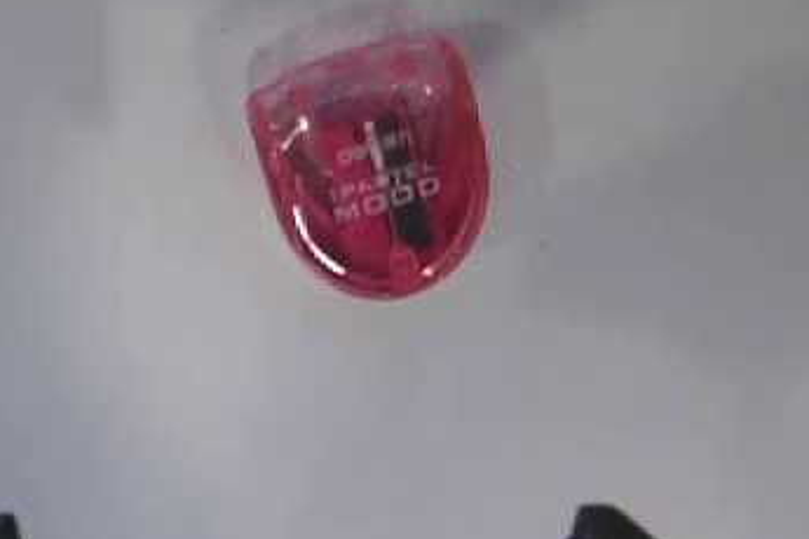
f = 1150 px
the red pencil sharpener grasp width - 0.036 m
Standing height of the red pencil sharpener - 0.020 m
